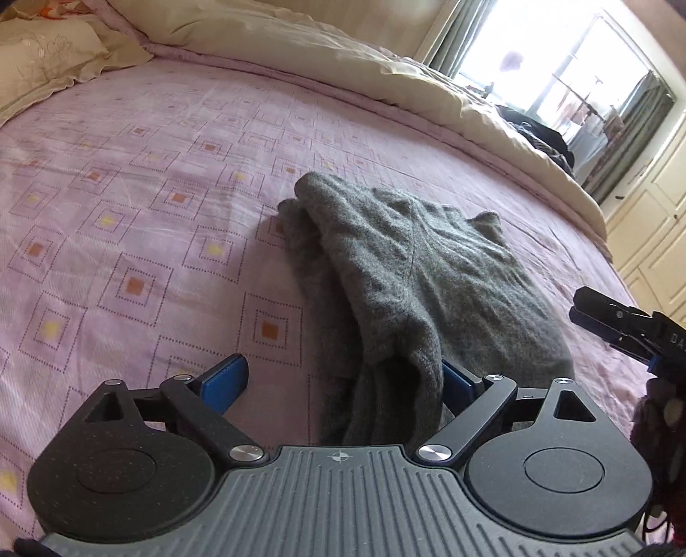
Who's closer to the camera, pixel (265, 298) or pixel (268, 406)?
Pixel (268, 406).
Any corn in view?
Nope.
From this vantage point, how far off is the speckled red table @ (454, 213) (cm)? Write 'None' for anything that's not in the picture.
None
Depth of the pink patterned bedsheet @ (129, 206) from the viewer (cm)? Write 'None' for anything that's not in the picture.
18.6cm.
